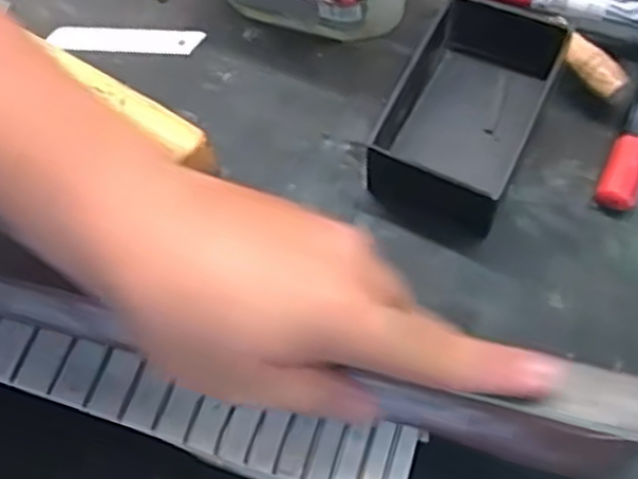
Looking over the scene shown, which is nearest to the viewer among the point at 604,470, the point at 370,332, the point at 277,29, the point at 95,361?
the point at 370,332

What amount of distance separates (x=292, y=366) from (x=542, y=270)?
17.9 centimetres

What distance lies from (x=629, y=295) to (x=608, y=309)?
1.4 centimetres

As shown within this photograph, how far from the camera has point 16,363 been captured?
384 millimetres

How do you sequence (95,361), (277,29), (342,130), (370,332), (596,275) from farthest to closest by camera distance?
(277,29) > (342,130) > (596,275) > (95,361) > (370,332)

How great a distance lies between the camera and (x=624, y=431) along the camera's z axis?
30.5cm

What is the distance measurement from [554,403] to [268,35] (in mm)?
322

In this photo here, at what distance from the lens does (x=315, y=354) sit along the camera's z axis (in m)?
0.30

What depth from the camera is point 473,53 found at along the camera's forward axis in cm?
49.7

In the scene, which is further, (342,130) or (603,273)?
(342,130)

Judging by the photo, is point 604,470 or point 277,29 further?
point 277,29

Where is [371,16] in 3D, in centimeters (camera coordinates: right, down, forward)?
(3.3, -14.1, 50.2)

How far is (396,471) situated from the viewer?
0.35m

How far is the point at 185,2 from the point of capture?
0.54 m

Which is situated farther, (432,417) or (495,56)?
(495,56)

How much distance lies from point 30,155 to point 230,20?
284mm

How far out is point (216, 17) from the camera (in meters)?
0.54

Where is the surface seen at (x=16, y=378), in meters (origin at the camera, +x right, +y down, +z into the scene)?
(-0.146, 0.067, 0.381)

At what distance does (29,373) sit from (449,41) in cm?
31.4

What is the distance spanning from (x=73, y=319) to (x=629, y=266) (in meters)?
0.29

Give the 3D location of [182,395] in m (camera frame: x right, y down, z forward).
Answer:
(-0.064, 0.073, 0.371)

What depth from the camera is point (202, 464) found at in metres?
0.38

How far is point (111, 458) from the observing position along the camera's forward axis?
38.5cm
